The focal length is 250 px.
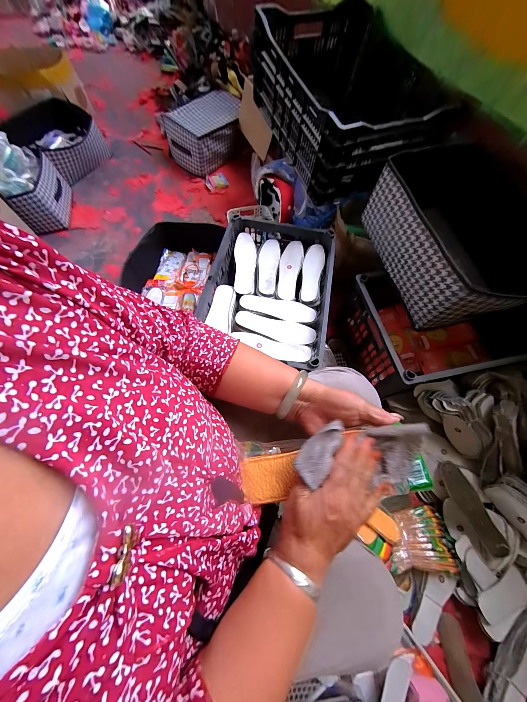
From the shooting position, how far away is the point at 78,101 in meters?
1.485

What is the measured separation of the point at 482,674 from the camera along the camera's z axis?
576 mm

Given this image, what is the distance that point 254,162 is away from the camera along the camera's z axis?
3.489ft

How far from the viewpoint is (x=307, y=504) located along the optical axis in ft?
0.861

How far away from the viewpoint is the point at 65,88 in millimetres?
1448

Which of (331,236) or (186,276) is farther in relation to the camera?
(186,276)

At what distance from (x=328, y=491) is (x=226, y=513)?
10.9cm

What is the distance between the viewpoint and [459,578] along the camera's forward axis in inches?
24.82

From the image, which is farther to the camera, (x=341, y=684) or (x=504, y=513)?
(x=504, y=513)

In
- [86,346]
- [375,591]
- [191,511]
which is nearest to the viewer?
[86,346]

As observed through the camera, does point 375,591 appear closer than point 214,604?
No

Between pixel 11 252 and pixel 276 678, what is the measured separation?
0.379 metres

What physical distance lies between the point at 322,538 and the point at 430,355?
0.816 metres

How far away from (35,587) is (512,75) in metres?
1.191

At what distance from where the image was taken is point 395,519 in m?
0.645

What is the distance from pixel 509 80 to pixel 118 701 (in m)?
1.216

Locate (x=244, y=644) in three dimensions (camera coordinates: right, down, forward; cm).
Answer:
(-1.7, 26.5, 22.3)

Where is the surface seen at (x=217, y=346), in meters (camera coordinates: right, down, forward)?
(-0.062, -0.007, 0.333)

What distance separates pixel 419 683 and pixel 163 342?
82.2 centimetres

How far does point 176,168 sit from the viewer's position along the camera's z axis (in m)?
1.422

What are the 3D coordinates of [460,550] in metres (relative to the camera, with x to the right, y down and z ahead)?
(0.486, 0.494, 0.609)

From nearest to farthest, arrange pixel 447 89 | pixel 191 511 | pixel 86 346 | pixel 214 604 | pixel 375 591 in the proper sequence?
pixel 86 346, pixel 191 511, pixel 214 604, pixel 375 591, pixel 447 89

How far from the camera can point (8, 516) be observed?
122mm
